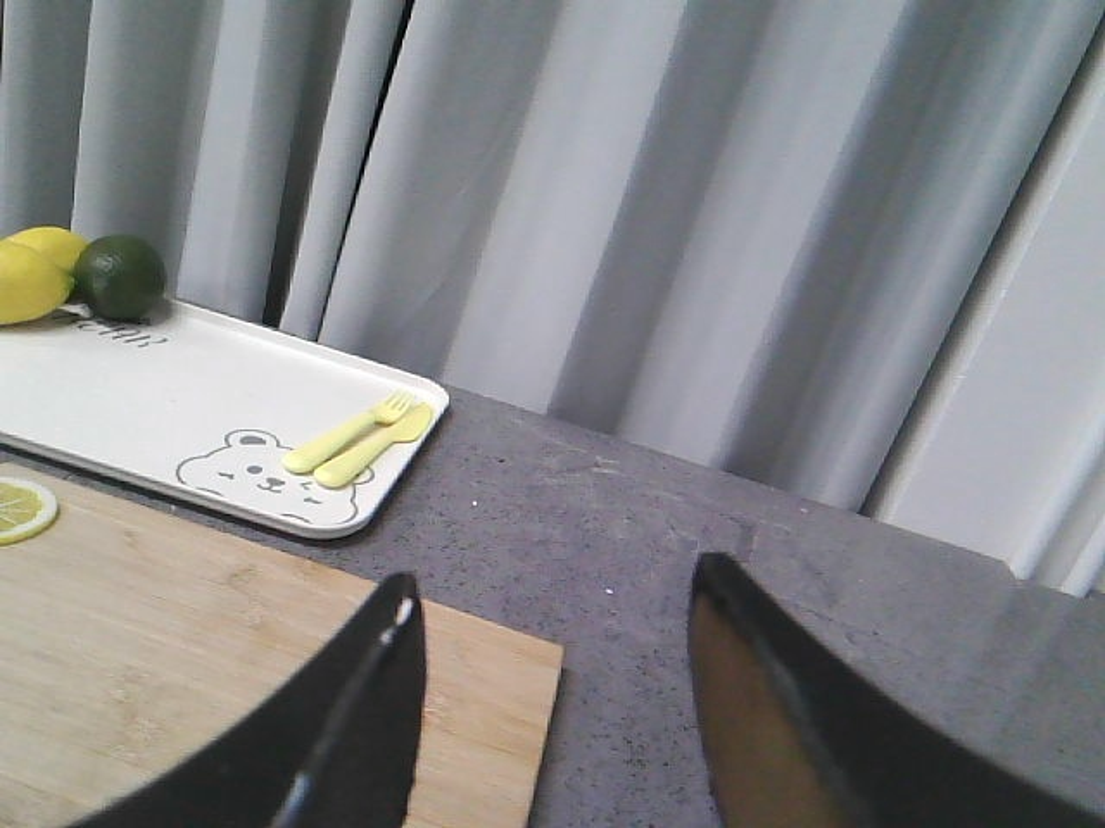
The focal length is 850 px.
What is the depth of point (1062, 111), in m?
0.656
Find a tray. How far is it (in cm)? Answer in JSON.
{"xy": [185, 404], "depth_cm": 60.6}
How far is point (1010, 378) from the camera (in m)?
0.695
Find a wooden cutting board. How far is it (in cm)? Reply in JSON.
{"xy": [151, 625], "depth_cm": 39.1}
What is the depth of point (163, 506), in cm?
49.6
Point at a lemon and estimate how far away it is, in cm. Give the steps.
Pixel: (37, 285)
Opposite edges: (37, 252), (37, 318)
Span in the image = 318 - 252 = 66 px
Physical span ≈ 4.9 cm
Depth = focal length * physical span / span in the image = 850 * 4.9 / 66 = 63.1 cm
